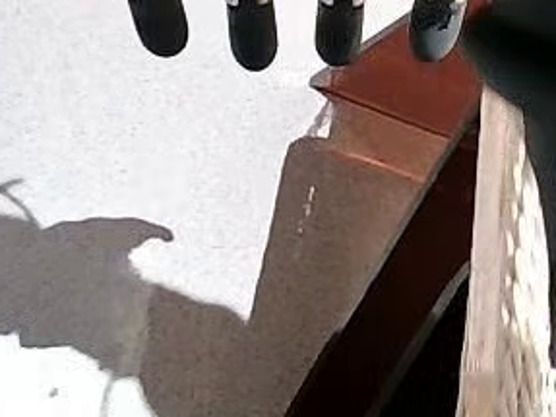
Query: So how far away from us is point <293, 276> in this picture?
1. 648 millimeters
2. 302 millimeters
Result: 1
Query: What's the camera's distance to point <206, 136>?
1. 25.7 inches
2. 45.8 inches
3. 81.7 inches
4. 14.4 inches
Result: 1
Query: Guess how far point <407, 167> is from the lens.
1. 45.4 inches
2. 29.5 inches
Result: 2
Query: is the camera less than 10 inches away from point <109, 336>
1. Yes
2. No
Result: 2
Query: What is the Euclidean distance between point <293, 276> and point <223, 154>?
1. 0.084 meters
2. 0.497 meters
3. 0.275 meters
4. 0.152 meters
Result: 4
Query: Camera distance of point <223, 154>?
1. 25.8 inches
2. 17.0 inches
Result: 1
